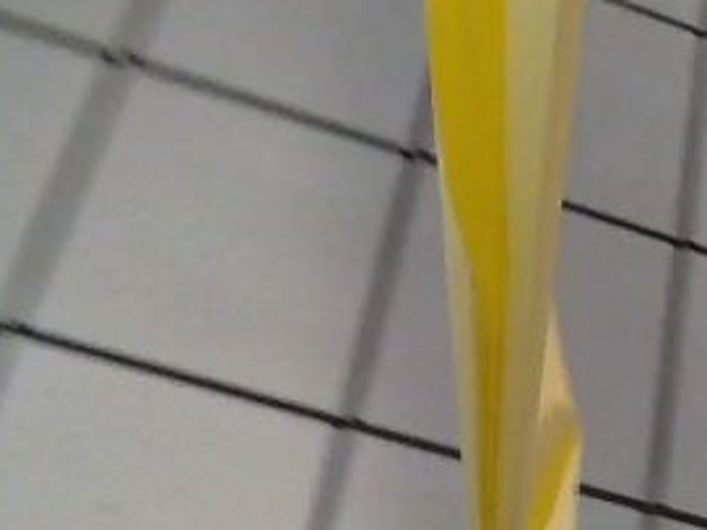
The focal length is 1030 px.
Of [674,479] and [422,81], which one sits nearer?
[674,479]

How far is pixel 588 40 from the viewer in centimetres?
39.4

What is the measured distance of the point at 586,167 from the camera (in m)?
0.366

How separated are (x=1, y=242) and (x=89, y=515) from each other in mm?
86

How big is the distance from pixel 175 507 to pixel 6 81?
0.146 m

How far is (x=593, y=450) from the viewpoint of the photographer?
0.315 meters

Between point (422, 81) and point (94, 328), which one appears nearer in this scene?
point (94, 328)

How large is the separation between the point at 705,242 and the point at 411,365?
12.3 cm

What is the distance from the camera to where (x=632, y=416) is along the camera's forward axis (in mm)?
323

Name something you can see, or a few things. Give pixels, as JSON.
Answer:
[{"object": "folded paper", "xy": [505, 133]}]

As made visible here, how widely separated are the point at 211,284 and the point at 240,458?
2.18 inches

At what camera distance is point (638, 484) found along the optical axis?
31.2cm

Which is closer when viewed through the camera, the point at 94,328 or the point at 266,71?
the point at 94,328

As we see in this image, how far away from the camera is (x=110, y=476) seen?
28.5 cm

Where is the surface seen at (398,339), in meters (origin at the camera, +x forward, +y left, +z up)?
(0.321, -0.014, -0.023)

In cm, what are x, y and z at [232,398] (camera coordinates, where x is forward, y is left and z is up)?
(30.2, 3.5, -3.9)

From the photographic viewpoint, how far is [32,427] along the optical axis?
0.946ft

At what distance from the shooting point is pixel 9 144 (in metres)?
0.329
